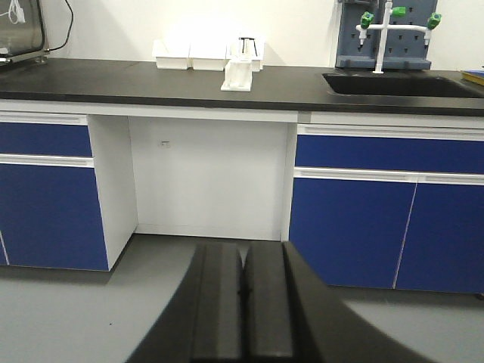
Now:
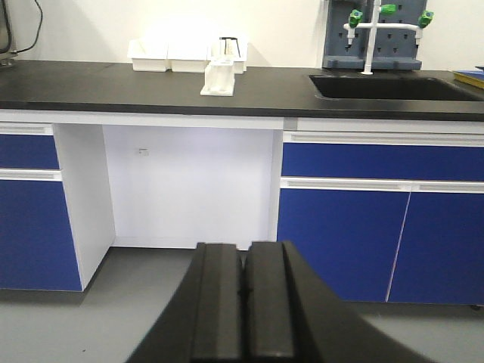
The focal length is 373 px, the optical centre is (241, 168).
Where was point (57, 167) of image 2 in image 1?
[90, 154]
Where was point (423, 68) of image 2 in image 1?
[432, 68]
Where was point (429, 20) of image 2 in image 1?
[437, 21]
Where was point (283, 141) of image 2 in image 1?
[297, 133]
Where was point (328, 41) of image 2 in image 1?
[341, 41]
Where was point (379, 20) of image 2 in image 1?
[390, 22]
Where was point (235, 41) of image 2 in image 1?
[253, 41]
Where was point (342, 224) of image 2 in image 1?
[352, 212]
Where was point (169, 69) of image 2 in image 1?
[190, 67]
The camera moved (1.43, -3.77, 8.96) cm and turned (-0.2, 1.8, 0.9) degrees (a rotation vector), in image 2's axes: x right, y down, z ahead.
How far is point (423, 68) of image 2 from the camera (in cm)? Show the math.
Same point in image 1: (432, 68)
Lens distortion: small
Without the rotation = (432, 68) rotated by (0.2, -1.8, -0.9) degrees = (416, 65)
Disparity in x = 416 − 423 = -7 px, too small to triangulate
Depth by eye ≈ 169.5 cm
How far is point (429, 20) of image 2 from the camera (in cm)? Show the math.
Same point in image 1: (437, 21)
Lens distortion: small
Without the rotation = (437, 21) rotated by (0.2, -1.8, -0.9) degrees = (420, 19)
Disparity in x = 420 − 429 = -9 px, too small to triangulate
Depth by eye ≈ 126.8 cm
